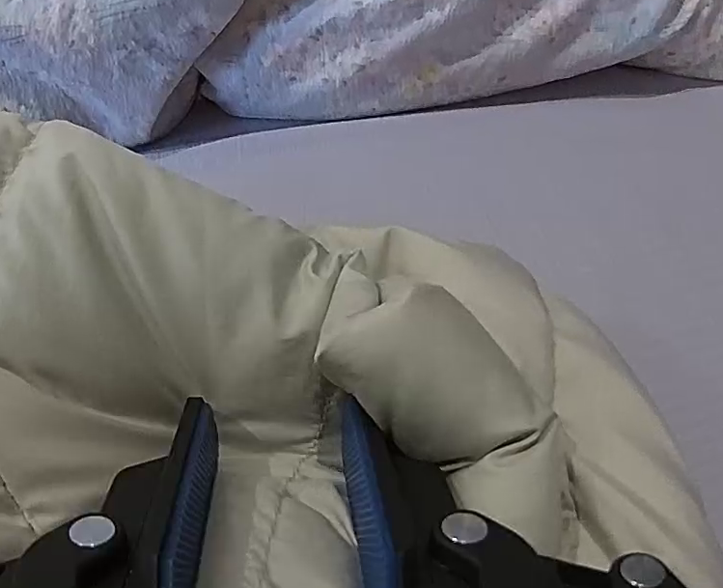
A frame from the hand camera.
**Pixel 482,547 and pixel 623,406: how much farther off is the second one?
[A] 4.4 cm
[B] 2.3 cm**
[A] 4.4 cm

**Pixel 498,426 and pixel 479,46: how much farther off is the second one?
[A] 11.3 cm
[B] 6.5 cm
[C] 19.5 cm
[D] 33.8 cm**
[C] 19.5 cm

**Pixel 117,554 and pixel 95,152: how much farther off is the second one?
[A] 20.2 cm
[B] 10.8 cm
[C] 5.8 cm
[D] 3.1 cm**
[C] 5.8 cm

